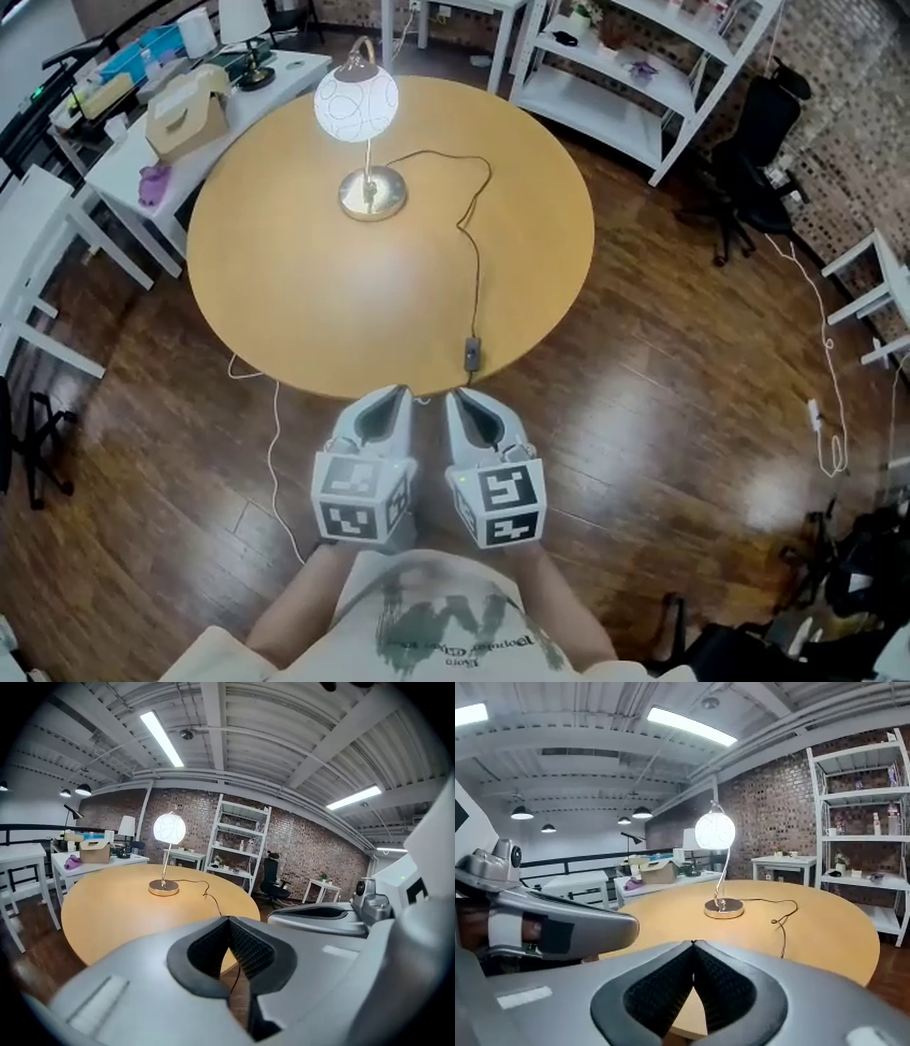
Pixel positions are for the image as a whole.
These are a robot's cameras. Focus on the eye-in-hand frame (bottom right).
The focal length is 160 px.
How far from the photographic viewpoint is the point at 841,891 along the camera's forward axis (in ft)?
5.162

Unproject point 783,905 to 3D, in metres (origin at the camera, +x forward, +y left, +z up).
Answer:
(0.564, -0.401, -0.169)

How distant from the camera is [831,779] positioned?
1.493 meters

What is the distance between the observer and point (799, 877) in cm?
203.2

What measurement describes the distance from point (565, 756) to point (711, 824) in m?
2.995

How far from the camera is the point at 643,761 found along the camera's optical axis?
3136mm

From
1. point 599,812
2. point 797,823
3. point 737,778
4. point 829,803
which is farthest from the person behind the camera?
point 599,812

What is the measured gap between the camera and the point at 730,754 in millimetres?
2496

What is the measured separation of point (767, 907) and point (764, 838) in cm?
236.6

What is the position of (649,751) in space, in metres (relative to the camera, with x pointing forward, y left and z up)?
(2.499, 0.601, 1.991)

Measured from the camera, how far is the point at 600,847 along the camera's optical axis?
202.42 inches

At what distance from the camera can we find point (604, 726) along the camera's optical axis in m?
1.967

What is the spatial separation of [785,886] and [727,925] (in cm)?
55.0

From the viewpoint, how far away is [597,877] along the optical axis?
5.108ft

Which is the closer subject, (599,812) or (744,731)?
(744,731)

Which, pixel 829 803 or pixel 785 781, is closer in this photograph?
pixel 829 803

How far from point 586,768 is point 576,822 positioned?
2.846 meters
